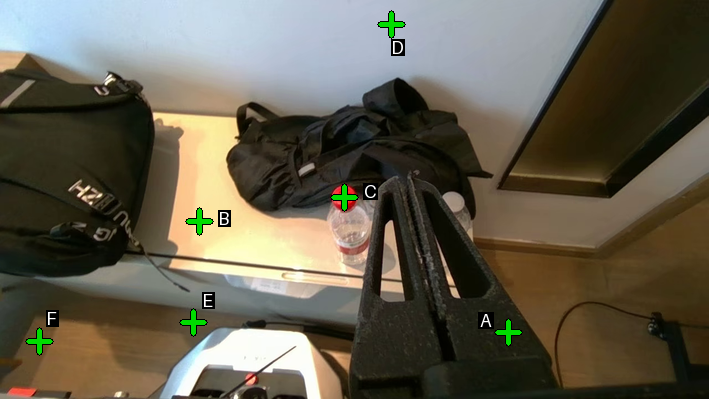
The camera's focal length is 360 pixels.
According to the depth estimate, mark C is 47.8 cm from the camera.
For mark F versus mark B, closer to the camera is mark B.
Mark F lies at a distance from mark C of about 158.3 cm.
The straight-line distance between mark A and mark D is 61.8 cm.
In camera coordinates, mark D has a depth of 59.6 cm.
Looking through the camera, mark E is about 135.0 cm away.
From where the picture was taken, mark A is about 7.2 cm away.
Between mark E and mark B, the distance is 80.5 cm.
